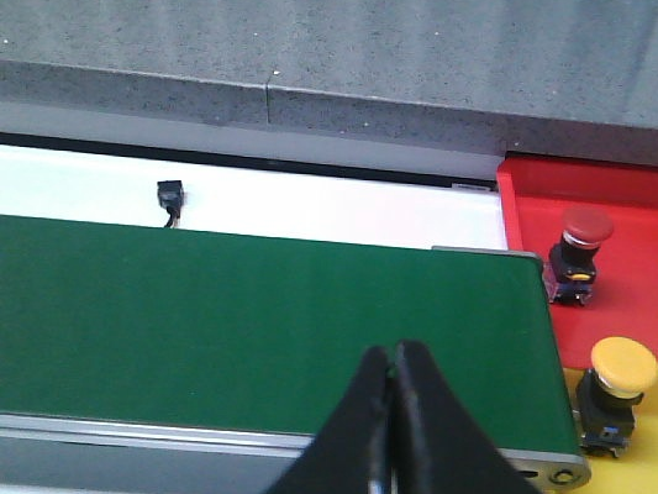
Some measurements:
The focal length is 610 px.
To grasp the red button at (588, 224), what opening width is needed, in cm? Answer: roughly 4 cm
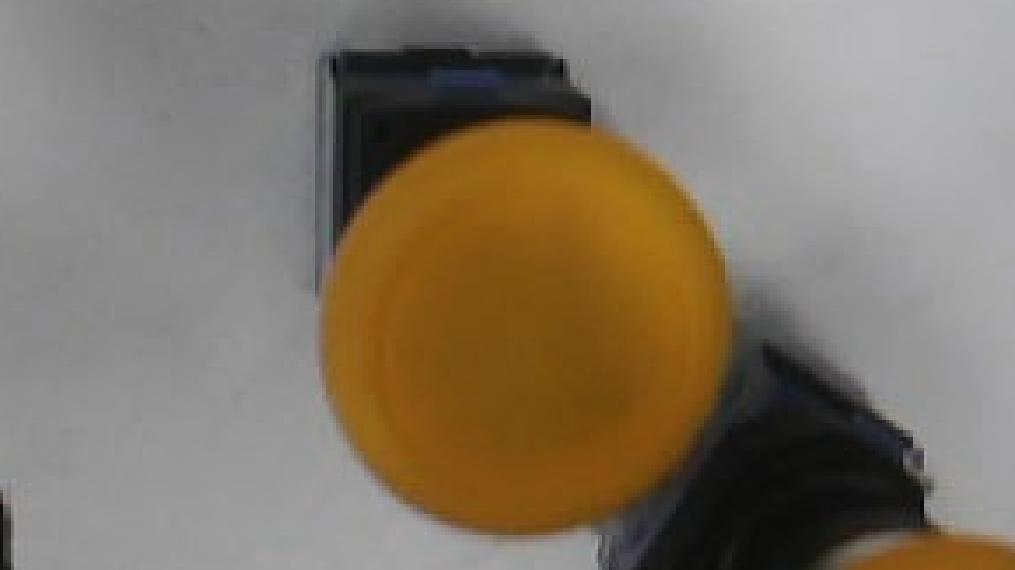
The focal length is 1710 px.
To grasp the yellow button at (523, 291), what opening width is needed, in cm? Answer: roughly 4 cm
